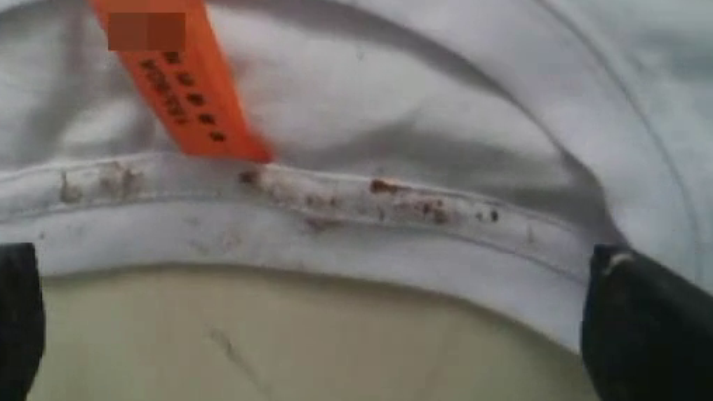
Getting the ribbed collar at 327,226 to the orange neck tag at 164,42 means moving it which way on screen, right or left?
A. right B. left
B

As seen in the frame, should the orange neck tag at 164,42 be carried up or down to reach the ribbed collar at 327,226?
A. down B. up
A

